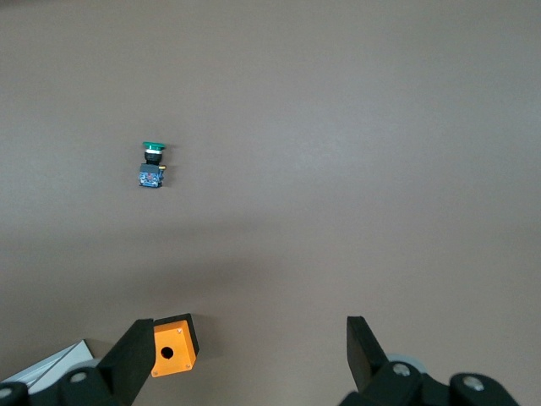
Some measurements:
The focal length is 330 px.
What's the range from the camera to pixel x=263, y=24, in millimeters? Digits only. 576
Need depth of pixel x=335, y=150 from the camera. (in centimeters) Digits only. 59.8
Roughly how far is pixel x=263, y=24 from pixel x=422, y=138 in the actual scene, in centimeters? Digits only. 35.2
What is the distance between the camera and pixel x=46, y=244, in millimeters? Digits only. 608
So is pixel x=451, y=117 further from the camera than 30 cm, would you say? yes
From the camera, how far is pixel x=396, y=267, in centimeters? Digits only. 61.9
